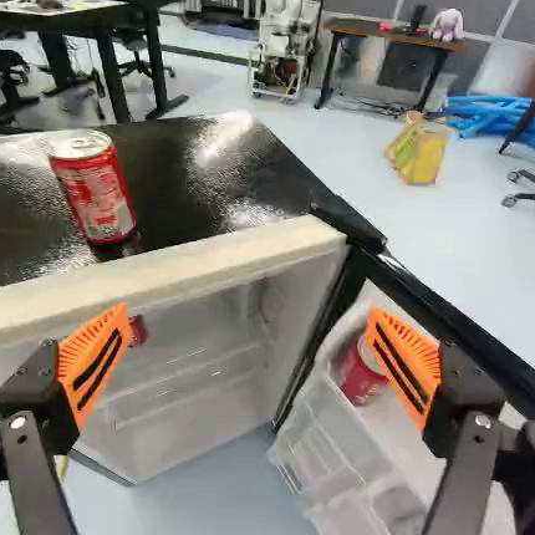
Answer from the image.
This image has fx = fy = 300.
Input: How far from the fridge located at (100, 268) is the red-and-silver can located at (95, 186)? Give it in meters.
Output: ~0.082 m
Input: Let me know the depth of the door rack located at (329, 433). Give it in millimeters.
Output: ~454 mm
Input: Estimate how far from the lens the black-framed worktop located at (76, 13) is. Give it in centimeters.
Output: ~134.9 cm
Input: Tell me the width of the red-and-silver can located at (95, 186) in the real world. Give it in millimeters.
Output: ~54 mm
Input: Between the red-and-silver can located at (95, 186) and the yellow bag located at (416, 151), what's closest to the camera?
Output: the red-and-silver can
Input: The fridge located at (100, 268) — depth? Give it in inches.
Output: ~11.7 in
